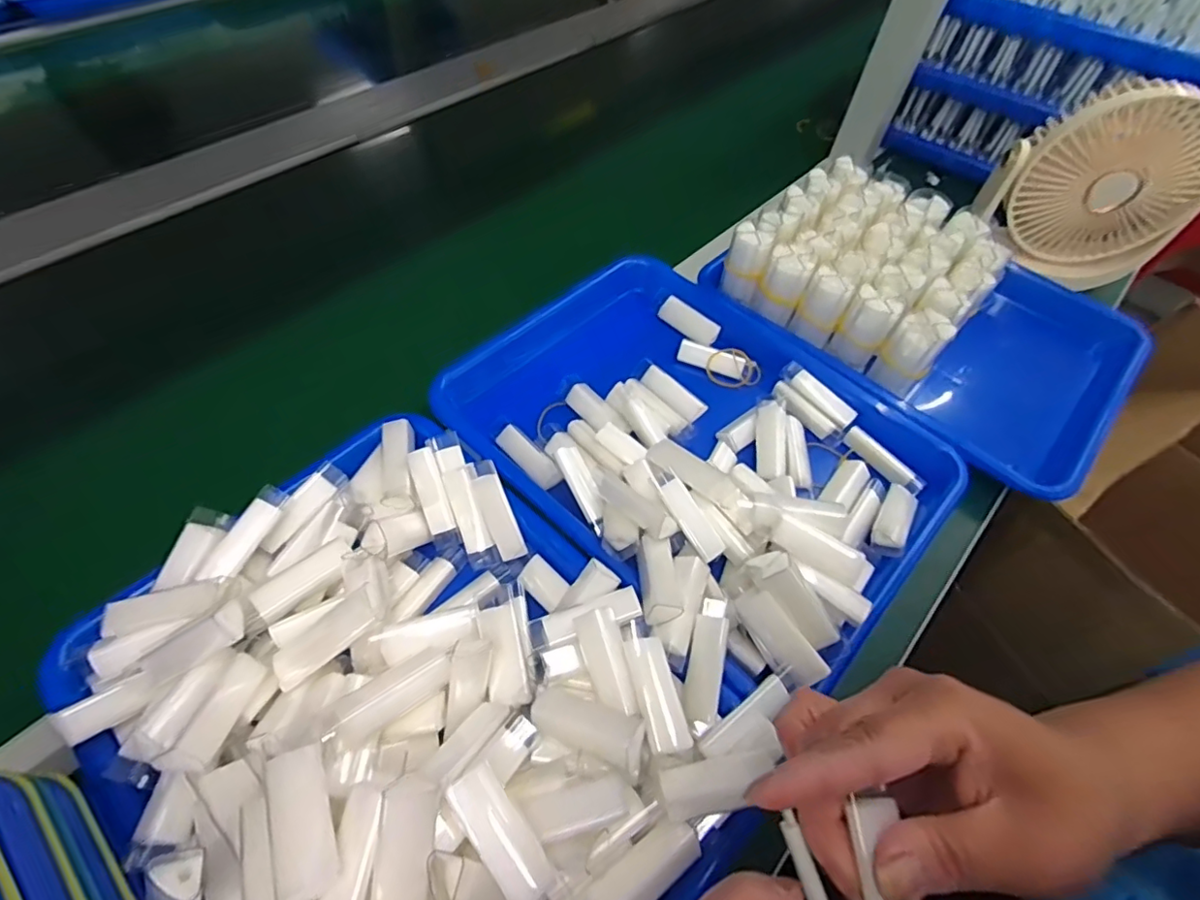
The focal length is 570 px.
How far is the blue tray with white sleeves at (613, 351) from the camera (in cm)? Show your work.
Opposite edges: (435, 377), (862, 653)
True size ≈ 37.2 cm
Size in pixels = √((862 − 435)² + (653 − 377)²) = 508 px
Depth = focal length × true size / size in pixels = 570 × 37.2 / 508 = 41.7 cm
